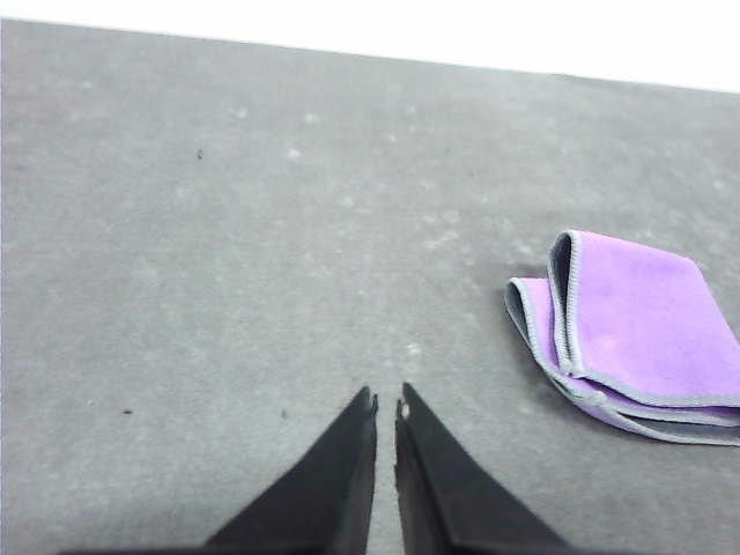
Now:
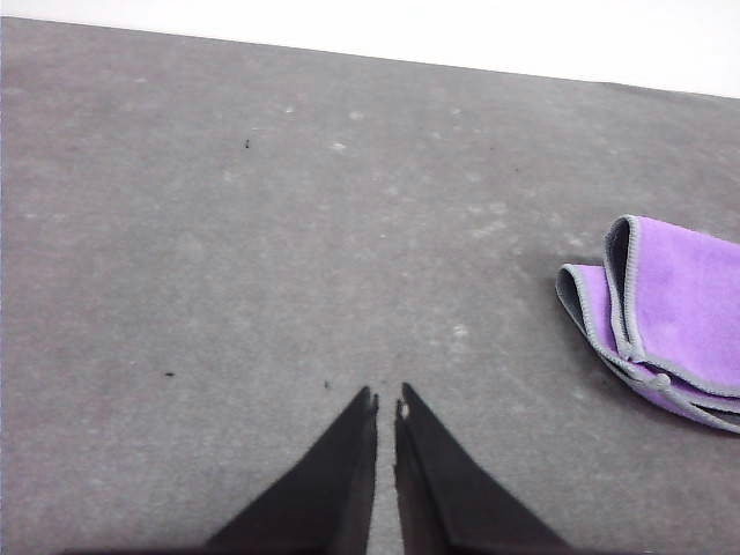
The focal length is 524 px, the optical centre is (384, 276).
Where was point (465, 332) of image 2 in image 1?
[418, 350]
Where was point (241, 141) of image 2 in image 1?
[193, 152]
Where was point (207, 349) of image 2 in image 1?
[164, 384]
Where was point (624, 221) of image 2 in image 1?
[567, 236]
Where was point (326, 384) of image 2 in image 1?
[284, 413]
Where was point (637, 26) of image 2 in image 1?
[589, 17]
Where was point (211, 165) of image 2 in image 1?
[162, 181]
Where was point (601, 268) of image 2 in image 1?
[546, 282]
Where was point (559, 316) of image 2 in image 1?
[507, 329]
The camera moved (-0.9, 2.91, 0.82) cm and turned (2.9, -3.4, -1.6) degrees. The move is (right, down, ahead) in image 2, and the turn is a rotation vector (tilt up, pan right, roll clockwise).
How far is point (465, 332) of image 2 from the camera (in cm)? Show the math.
Match in image 1: (418, 350)
Lens distortion: small
Corrected for the turn = (418, 350) rotated by (-2.9, 3.4, 1.6) degrees = (447, 379)
Disparity in y = 379 - 332 = 47 px
Pixels from centre = 379 - 276 = 103 px
Depth = (focal length * move down - pixels from centre * move ahead) / disparity = (524 * 2.91 - 103 * 0.82) / 47 = (1524.84 - 84.46) / 47 = 1440.38 / 47 = 30.6 cm
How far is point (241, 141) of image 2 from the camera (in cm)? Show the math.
Match in image 1: (193, 152)
Lens distortion: small
Corrected for the turn = (193, 152) rotated by (-2.9, 3.4, 1.6) degrees = (232, 177)
Disparity in y = 177 - 141 = 36 px
Pixels from centre = 177 - 276 = -99 px
Depth = (focal length * move down - pixels from centre * move ahead) / disparity = (524 * 2.91 - (-99) * 0.82) / 36 = (1524.84 - (-81.18)) / 36 = 1606.02 / 36 = 44.6 cm
